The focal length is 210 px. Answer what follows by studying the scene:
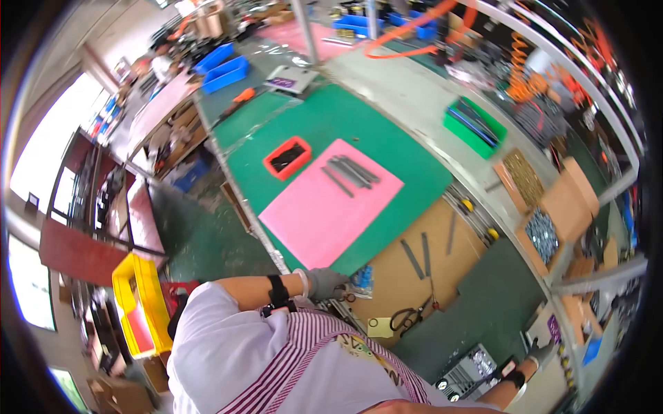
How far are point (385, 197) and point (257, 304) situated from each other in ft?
1.540

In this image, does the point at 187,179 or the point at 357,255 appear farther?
the point at 187,179

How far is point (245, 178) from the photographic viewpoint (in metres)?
0.792

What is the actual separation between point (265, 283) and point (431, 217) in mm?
552

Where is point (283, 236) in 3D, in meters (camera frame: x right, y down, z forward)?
(-0.140, 0.098, 0.626)

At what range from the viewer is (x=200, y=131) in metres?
1.512

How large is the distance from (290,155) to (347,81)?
0.468 metres

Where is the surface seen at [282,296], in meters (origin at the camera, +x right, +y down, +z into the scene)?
(-0.095, 0.185, 0.389)

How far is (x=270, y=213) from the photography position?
0.667 m

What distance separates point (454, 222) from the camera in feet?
2.069

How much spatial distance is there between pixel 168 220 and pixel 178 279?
0.640 meters

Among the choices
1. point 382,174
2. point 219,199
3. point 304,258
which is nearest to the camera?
point 304,258

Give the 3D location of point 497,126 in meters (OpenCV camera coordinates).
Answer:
(0.658, -0.306, 0.596)

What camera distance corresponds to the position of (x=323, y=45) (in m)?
1.051

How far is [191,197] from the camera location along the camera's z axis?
1.727m

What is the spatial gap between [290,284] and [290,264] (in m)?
0.231

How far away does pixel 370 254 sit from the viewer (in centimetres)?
60.1

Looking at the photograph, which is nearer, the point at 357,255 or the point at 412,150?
the point at 357,255

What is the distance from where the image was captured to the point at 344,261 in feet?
1.922

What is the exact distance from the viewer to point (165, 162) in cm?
140.9

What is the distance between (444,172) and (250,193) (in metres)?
0.711

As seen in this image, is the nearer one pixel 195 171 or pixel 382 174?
pixel 382 174

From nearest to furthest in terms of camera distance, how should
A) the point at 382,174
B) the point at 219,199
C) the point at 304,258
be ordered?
the point at 304,258, the point at 382,174, the point at 219,199
